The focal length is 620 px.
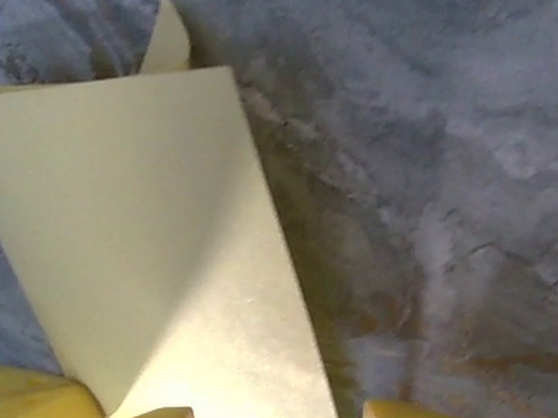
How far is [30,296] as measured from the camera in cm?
16.1

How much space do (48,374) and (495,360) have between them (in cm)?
13.2

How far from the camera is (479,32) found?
69 millimetres

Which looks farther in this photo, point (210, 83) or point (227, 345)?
point (227, 345)

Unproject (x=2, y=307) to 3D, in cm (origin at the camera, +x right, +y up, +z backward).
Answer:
(-8.4, -3.0, -18.6)

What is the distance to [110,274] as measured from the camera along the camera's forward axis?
0.421ft

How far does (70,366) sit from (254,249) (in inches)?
3.56

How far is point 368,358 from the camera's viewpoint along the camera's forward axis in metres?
0.098

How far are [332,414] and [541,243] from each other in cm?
5.1

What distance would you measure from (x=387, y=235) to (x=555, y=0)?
37mm

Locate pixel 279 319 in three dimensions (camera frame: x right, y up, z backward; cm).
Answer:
(0.0, -1.8, -10.4)

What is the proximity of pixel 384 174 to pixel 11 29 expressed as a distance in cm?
8.8

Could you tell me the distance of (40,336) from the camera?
176 millimetres

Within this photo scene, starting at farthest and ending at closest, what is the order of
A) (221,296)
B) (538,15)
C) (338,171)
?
1. (221,296)
2. (338,171)
3. (538,15)

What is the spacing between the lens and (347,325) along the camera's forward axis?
0.323 ft

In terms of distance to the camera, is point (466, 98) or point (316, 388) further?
point (316, 388)

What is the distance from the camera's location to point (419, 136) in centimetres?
7.8

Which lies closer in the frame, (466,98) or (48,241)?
(466,98)

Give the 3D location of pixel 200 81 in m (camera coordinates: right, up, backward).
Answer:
(-0.012, 0.019, -0.091)

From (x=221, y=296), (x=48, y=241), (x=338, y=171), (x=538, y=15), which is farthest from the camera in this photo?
(x=48, y=241)

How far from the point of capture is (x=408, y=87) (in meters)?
0.077

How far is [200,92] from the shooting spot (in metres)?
0.092
